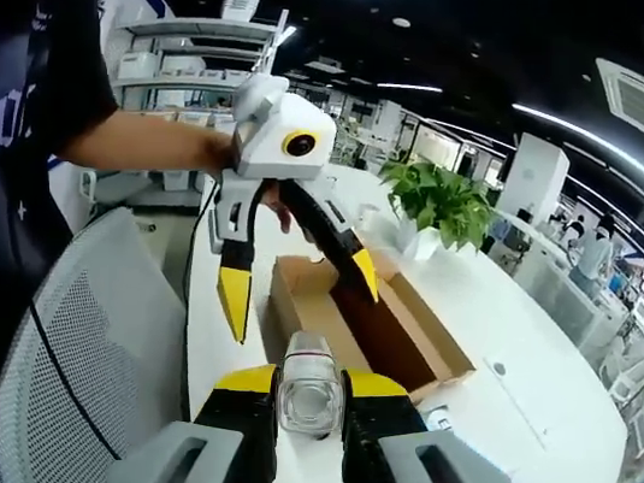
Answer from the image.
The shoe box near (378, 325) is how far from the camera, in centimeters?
~40 centimeters.
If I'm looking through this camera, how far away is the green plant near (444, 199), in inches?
~26 inches.
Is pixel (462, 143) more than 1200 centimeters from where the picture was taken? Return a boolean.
False
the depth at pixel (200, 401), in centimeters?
~25 centimeters.
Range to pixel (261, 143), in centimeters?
~17 centimeters.
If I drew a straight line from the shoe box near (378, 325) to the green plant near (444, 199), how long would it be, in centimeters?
~44 centimeters.
